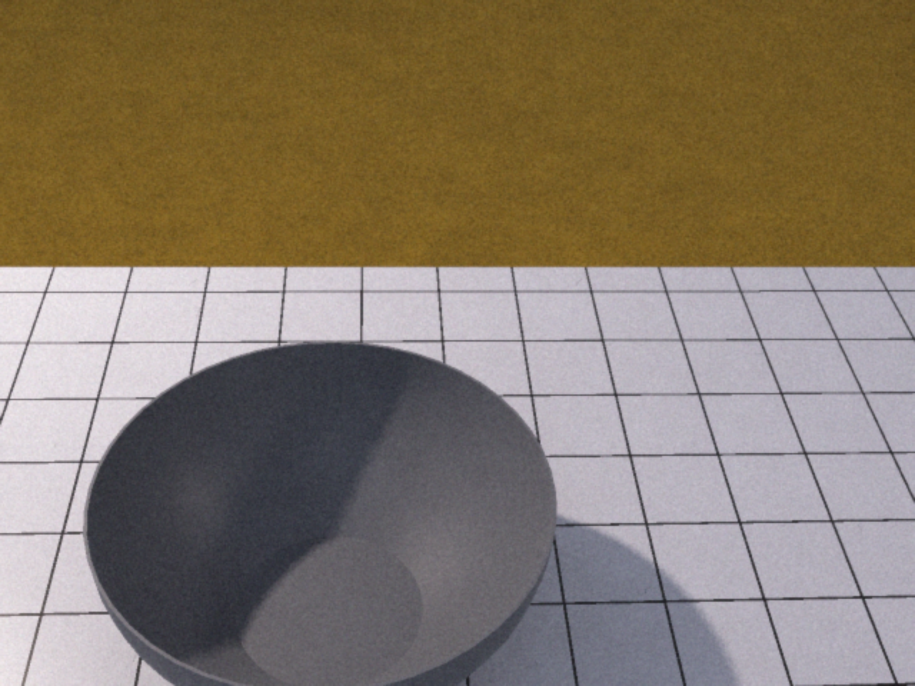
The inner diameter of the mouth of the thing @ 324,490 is 16cm.
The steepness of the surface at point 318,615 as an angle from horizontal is 0 deg.
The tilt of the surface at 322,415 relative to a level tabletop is 58 deg.
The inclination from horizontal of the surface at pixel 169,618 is 45 deg.
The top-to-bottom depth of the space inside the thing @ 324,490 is 7cm.
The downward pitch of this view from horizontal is 40 deg.
